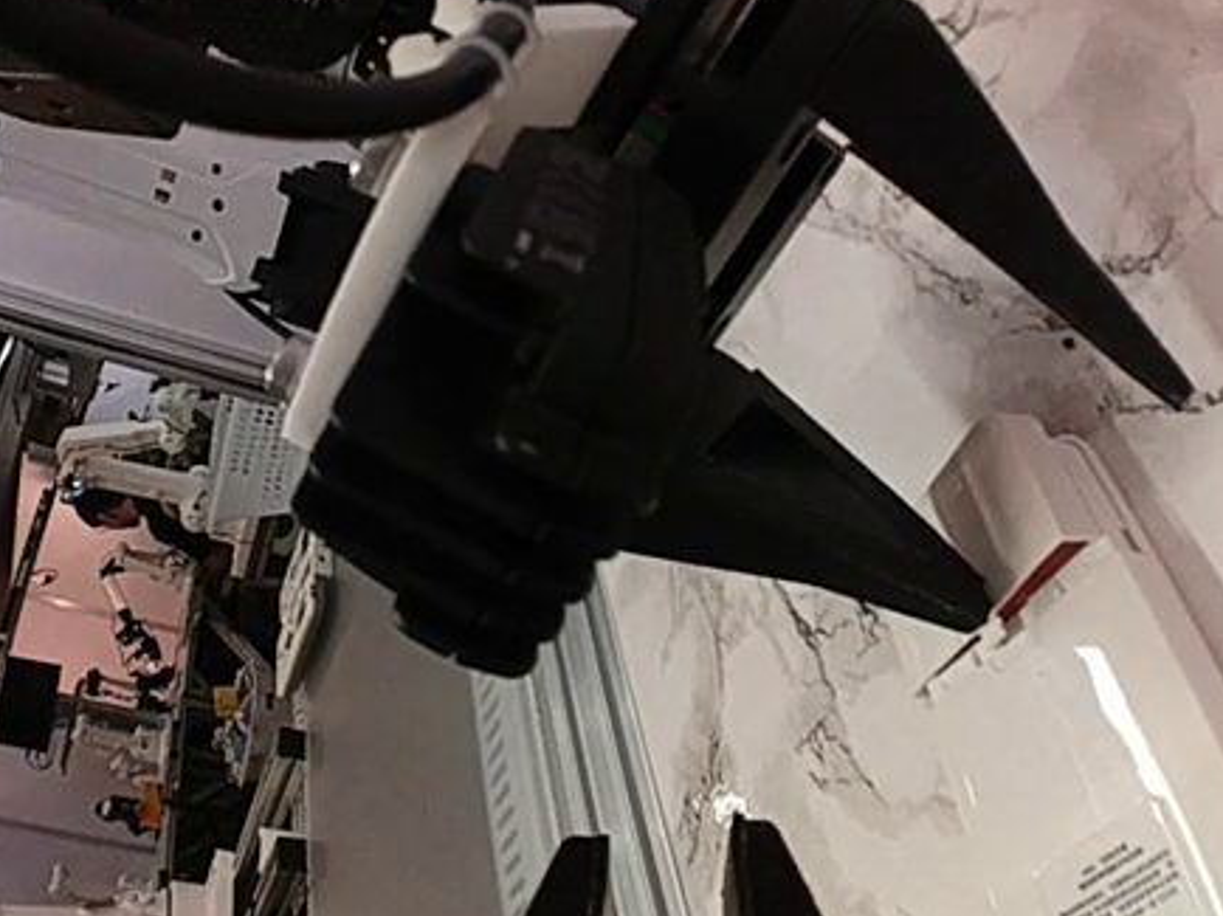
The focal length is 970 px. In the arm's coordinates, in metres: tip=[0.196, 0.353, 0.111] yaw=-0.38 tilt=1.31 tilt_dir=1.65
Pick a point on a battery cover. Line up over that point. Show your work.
Battery cover: at (1029, 483)
Spot straight below the gripper: (1123, 848)
Offset right in the picture ≈ -0.004 m
Offset up in the picture ≈ 0.069 m
Picture right, in the arm's axes = (cos(yaw), sin(yaw)) = (cos(-0.38), sin(-0.38)) = (0.929, -0.371)
Picture up, in the arm's axes = (-sin(yaw), cos(yaw)) = (0.371, 0.929)
Move = offset right × picture right + offset up × picture up = -0.004 × (0.929, -0.371) + 0.069 × (0.371, 0.929) = (0.022, 0.066) m
Target = tip + move = (0.196, 0.353) + (0.022, 0.066) = (0.218, 0.419) m
Distance to move = √(0.022² + 0.066²) = 0.070 m
Lined up before moving (within 0.02 m)? 0.070 ≥ 0.02, so no
